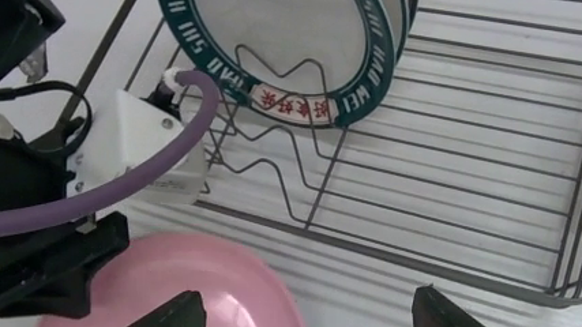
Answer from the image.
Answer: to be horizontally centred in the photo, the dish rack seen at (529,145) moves left.
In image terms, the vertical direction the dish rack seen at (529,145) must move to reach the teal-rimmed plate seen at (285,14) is up.
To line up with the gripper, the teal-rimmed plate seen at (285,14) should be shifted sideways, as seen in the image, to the right.
